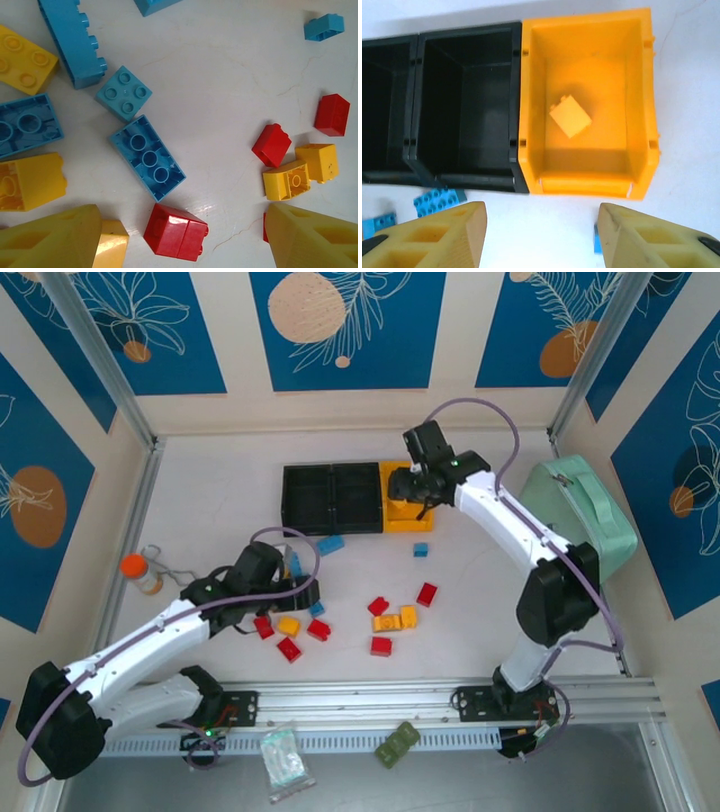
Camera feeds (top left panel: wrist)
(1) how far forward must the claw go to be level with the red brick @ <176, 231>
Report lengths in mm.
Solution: 51mm
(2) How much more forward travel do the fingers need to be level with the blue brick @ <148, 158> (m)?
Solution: 0.083m
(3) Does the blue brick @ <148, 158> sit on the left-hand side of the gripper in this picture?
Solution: yes
